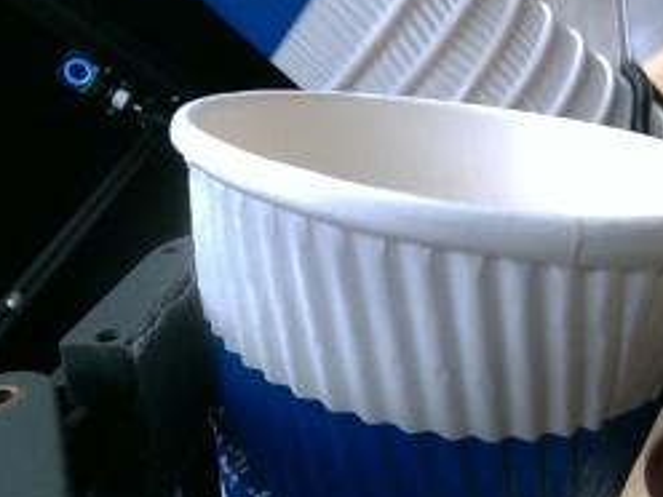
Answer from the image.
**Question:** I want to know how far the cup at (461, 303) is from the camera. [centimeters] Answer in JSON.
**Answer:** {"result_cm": 5.3}

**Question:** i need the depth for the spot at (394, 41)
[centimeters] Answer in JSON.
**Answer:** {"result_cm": 17.4}

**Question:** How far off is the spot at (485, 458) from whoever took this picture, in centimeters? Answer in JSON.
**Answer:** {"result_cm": 6.0}

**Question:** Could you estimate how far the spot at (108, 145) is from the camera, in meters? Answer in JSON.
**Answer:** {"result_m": 1.355}

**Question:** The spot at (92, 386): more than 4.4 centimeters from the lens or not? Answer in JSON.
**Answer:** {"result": true}

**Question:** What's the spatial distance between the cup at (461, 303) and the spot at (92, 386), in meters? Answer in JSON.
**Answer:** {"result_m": 0.044}

